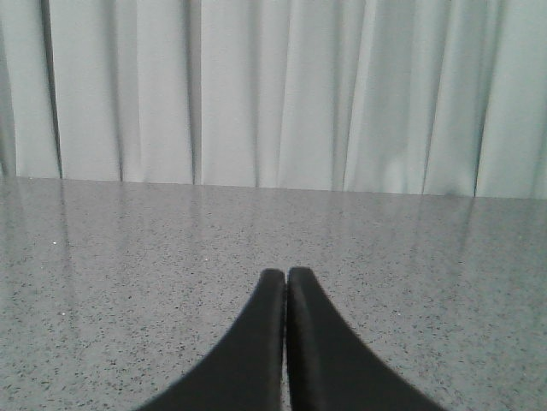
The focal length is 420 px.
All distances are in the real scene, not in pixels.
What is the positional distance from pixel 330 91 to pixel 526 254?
38.5 cm

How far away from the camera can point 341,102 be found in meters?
0.746

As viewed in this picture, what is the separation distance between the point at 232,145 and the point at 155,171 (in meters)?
0.151

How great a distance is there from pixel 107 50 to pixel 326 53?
1.232 ft

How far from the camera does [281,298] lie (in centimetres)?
9.7

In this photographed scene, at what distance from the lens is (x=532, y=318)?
1.248 ft

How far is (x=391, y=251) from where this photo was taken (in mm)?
513

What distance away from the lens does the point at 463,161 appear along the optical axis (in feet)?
2.479

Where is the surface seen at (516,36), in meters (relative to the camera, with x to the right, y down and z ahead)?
(0.409, -0.245, 0.692)

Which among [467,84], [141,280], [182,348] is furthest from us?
[467,84]

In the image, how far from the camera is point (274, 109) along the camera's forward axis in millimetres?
748

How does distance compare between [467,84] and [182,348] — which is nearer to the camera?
[182,348]

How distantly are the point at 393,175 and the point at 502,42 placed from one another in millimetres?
278

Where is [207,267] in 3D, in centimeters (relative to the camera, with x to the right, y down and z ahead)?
(-6.1, 8.6, 45.5)

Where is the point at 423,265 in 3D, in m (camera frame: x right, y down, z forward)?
(0.179, 0.088, 0.480)

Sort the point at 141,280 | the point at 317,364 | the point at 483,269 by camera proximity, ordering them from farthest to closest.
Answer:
the point at 483,269
the point at 141,280
the point at 317,364

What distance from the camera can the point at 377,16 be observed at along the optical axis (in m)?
0.677

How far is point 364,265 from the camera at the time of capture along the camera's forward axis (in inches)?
18.63

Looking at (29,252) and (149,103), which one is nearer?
(29,252)

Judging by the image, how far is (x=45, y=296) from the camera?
390 mm

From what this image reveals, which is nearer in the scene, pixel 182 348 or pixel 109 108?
pixel 182 348

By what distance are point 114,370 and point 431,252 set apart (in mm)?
377

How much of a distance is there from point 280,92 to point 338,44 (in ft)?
0.410
